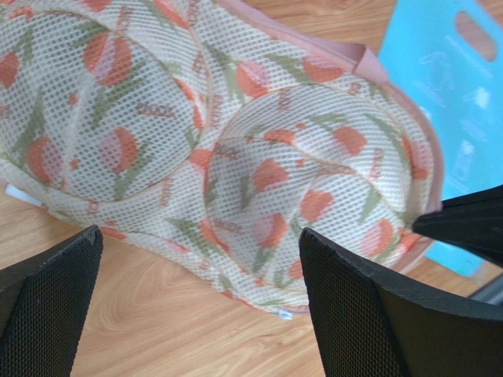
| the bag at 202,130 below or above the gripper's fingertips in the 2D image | above |
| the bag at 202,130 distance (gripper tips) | 0.095 m |
